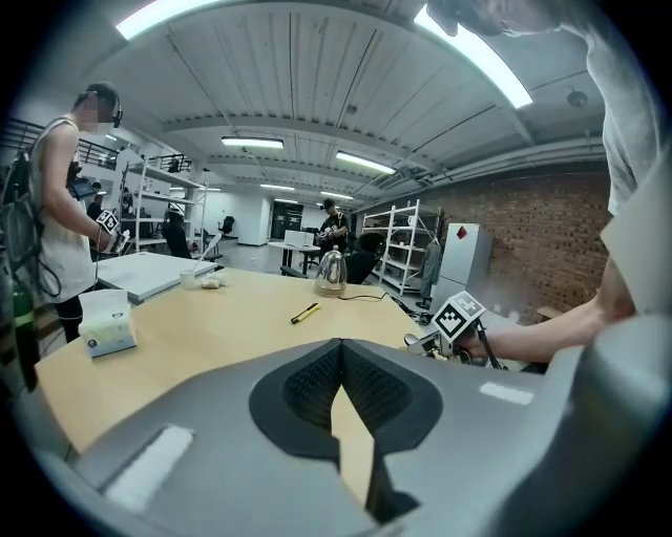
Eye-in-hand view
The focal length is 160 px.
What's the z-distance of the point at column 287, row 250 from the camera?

2.667 m

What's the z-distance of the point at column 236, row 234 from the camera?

4.852 m

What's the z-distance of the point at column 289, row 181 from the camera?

4.665 m

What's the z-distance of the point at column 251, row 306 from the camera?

0.517 m

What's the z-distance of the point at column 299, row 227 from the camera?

4.879 m

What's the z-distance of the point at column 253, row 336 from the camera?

0.372 m

